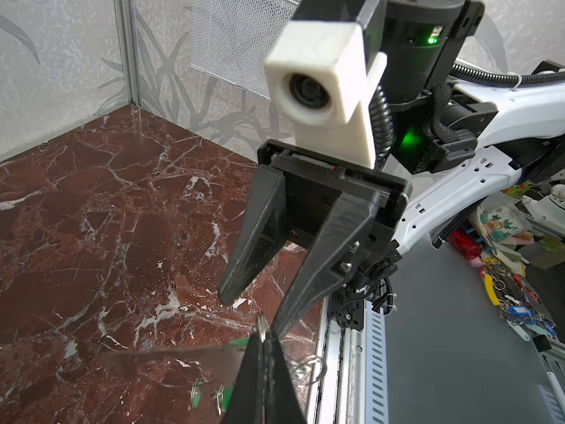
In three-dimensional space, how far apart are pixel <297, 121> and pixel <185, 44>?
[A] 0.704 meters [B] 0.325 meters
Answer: [A] 0.704 meters
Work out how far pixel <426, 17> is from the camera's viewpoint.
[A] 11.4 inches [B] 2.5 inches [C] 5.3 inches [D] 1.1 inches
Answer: [C] 5.3 inches
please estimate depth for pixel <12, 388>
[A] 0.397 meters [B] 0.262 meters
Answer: [B] 0.262 meters
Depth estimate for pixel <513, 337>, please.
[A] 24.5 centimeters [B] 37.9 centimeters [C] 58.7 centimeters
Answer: [C] 58.7 centimeters
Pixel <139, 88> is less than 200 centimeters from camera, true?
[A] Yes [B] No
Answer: [A] Yes
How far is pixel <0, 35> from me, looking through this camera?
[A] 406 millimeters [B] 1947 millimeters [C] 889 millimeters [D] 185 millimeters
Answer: [A] 406 millimeters
